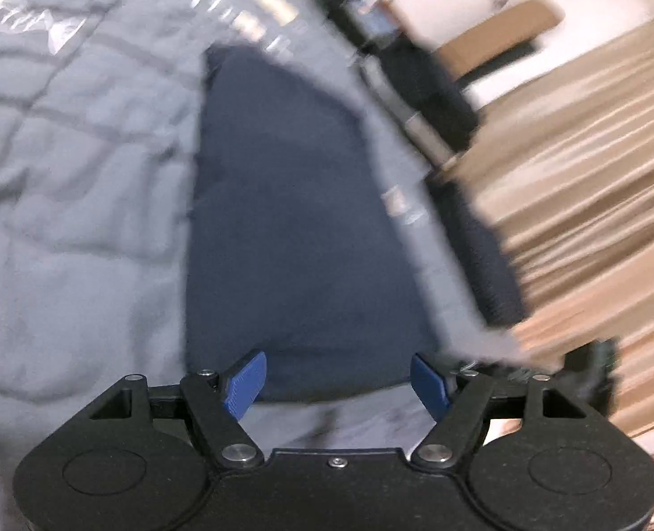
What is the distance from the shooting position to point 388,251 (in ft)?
0.95

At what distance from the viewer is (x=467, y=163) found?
5.450 ft

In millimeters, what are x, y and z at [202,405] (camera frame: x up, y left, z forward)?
(-36, 32, 76)

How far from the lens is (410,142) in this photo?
807 millimetres

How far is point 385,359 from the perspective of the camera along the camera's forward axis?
24.0cm

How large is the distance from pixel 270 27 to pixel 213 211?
520 mm

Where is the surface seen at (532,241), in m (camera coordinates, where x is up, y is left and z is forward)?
(0.122, -0.966, 1.351)

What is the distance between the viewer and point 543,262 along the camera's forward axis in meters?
1.26

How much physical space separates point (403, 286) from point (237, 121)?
194 mm

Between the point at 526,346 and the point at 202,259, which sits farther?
the point at 526,346

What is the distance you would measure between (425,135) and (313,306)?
75.6 centimetres

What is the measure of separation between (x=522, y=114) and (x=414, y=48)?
112.5 cm

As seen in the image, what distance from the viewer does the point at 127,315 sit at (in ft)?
0.40

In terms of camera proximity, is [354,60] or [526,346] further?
[526,346]

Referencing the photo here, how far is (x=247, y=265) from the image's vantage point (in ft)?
0.56

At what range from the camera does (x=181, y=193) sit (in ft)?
0.58

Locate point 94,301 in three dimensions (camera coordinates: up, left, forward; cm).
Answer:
(-1.4, 9.6, 11.2)

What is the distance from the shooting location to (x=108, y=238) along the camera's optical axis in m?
0.13

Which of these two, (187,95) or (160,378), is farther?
(187,95)

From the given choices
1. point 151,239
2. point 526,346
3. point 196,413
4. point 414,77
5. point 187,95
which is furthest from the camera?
point 526,346

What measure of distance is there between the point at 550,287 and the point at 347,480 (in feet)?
5.07

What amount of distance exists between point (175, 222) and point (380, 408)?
0.20 metres

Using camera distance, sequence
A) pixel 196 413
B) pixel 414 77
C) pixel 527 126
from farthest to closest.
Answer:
pixel 527 126 → pixel 414 77 → pixel 196 413
